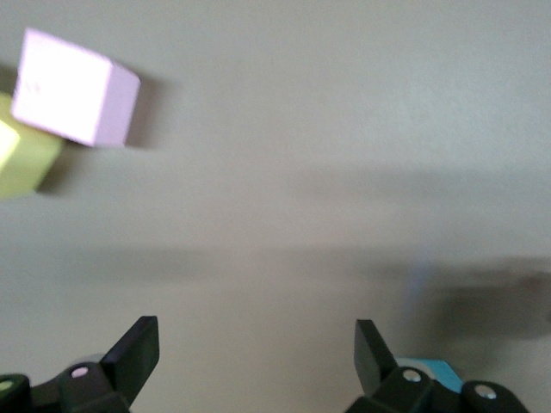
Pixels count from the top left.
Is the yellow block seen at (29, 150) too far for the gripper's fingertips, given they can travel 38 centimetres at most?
no
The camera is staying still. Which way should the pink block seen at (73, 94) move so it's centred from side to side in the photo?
right
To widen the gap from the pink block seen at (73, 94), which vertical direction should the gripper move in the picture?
down
